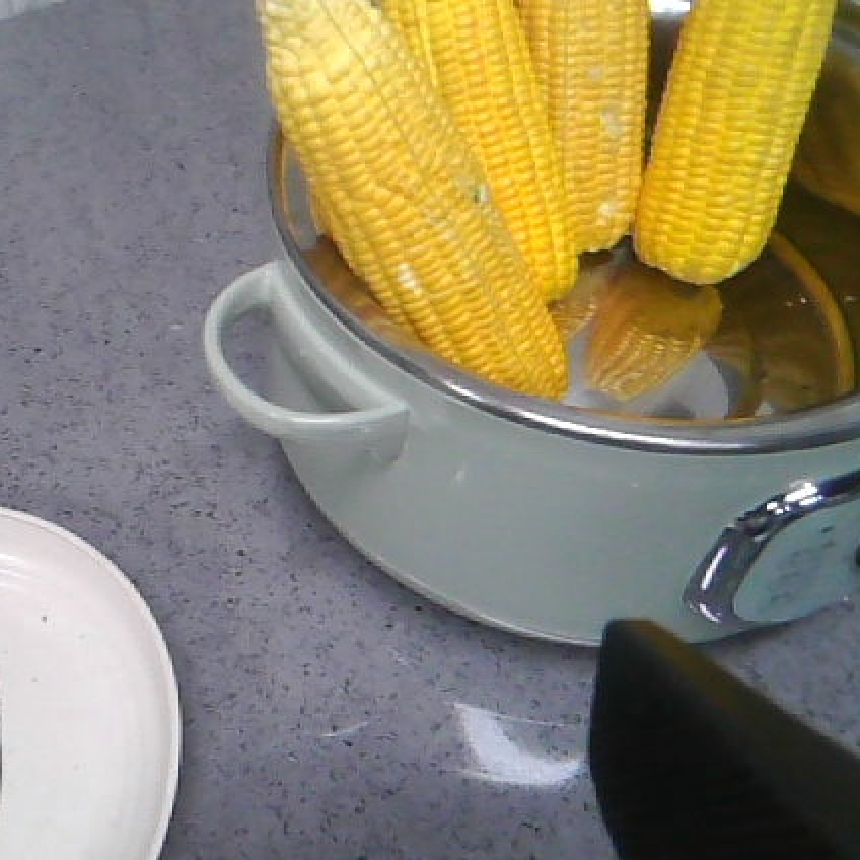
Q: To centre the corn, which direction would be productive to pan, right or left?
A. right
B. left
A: A. right
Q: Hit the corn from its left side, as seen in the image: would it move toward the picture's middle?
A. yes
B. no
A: B. no
